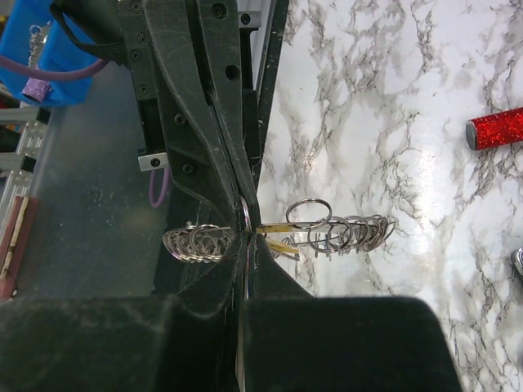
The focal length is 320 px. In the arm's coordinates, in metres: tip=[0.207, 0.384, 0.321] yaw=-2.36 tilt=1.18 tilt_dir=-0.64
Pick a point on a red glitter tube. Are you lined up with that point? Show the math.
Red glitter tube: at (496, 130)
Going straight down, the gripper lands at: (333, 272)
Error right in the image ≈ 0.202 m
Error up in the image ≈ 0.153 m
Image right, in the arm's axes = (cos(yaw), sin(yaw)) = (cos(-2.36), sin(-2.36)) = (-0.710, -0.704)
Image up, in the arm's axes = (-sin(yaw), cos(yaw)) = (0.704, -0.710)
Move = error right * image right + error up * image up = 0.202 * (-0.710, -0.704) + 0.153 * (0.704, -0.710) = (-0.036, -0.251) m
Target = tip + move = (0.207, 0.384) + (-0.036, -0.251) = (0.171, 0.133) m
Distance to move = sqrt((-0.036)^2 + (-0.251)^2) = 0.254 m
Lined up (within 0.02 m)? 0.254 >= 0.02, so no
